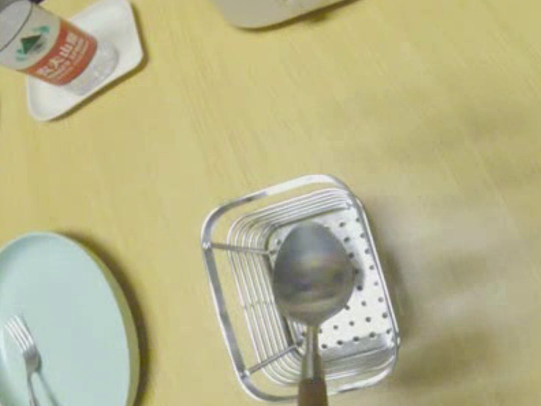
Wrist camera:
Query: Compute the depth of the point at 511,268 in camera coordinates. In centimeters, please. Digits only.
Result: 24.4
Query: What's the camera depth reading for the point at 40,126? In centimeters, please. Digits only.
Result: 41.1
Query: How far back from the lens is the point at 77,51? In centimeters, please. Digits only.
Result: 33.5
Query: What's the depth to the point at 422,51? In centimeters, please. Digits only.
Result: 29.9
